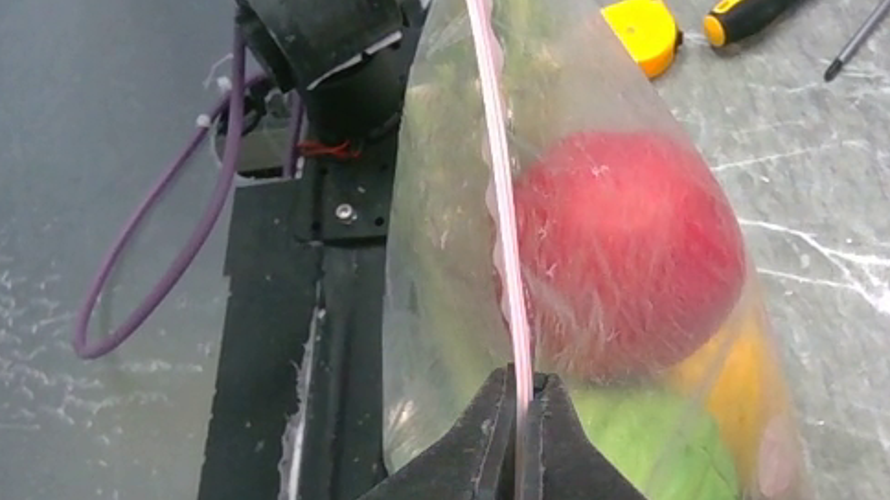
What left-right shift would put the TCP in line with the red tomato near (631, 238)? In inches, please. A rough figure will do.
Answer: right 1 inch
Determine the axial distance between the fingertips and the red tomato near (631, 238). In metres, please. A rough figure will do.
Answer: approximately 0.07 metres
